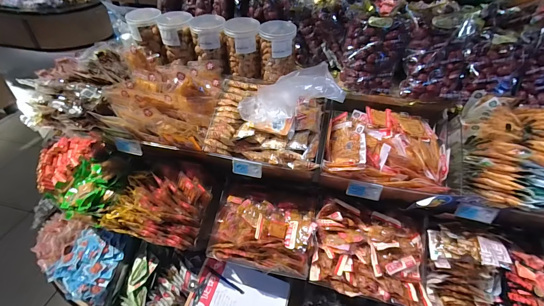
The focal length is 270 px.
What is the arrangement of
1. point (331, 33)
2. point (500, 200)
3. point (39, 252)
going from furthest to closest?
point (39, 252)
point (331, 33)
point (500, 200)

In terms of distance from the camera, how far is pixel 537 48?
665mm

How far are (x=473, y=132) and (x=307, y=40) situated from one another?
1.650ft

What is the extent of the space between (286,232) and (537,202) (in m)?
0.569

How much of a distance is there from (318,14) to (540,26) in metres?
0.544

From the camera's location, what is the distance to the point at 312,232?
74.5 centimetres

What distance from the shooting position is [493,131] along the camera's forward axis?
0.616 m

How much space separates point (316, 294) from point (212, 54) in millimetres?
826

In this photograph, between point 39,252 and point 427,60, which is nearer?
point 427,60

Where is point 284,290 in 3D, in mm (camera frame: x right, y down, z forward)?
(40, 442, 882)

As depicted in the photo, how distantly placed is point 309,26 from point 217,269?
806 millimetres

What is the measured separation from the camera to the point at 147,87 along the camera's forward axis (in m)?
0.799

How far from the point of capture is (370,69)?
0.740 metres

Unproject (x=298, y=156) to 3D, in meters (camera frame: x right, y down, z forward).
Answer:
(0.065, 0.008, 0.666)

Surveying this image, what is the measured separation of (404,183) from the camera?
25.79 inches

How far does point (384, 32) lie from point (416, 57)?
0.344 feet

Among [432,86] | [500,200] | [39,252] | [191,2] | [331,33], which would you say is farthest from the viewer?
[39,252]

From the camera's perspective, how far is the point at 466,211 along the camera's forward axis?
2.106ft

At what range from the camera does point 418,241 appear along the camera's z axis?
0.757 m

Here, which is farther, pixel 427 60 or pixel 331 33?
pixel 331 33

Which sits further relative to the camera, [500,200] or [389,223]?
[389,223]

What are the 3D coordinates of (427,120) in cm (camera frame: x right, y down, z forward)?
(43.5, -9.1, 76.5)

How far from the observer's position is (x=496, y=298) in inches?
26.69
